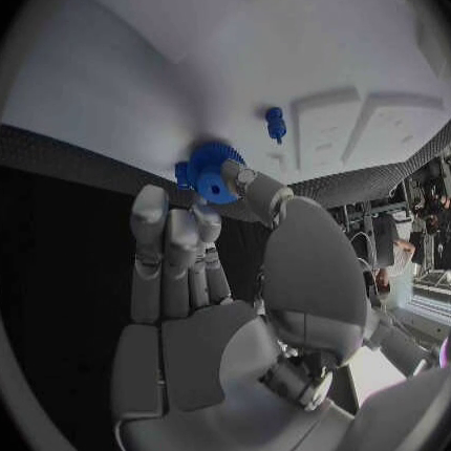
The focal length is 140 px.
1. Figure out the length of the small blue peg. (Unit: millimeters)
24
2. How far is it from the small blue peg over to the blue gear? (Unit: millimeters)
60
